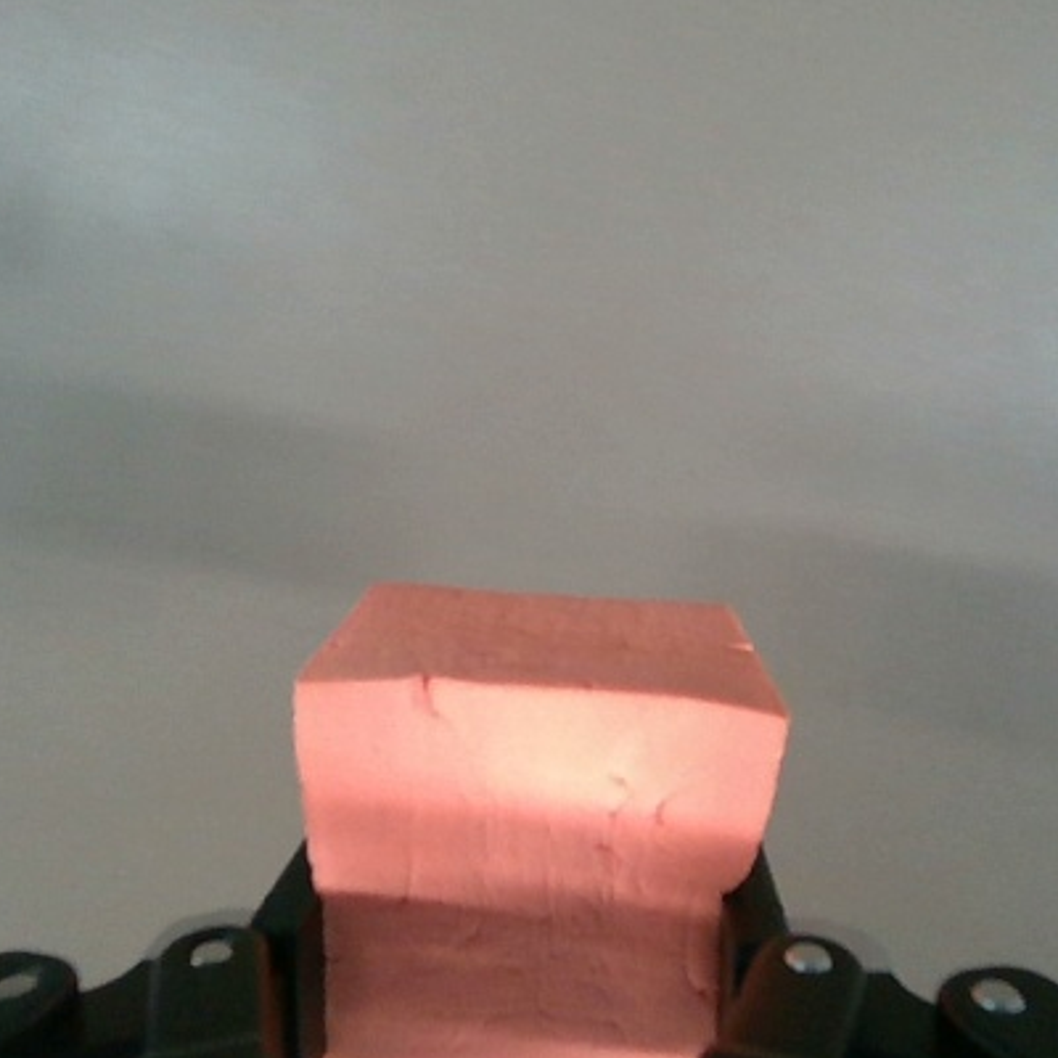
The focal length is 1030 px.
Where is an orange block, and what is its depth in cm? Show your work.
Location: (535, 773)
Edges: (310, 853), (746, 868)
Span in pixels = √((746 − 310)² + (868 − 853)²) = 436 px
Actual span ≈ 5.6 cm
Distance = focal length × actual span / span in pixels = 1030 × 5.6 / 436 = 13.2 cm
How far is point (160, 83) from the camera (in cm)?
37.6
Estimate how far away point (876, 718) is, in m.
0.43
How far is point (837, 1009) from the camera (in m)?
0.11
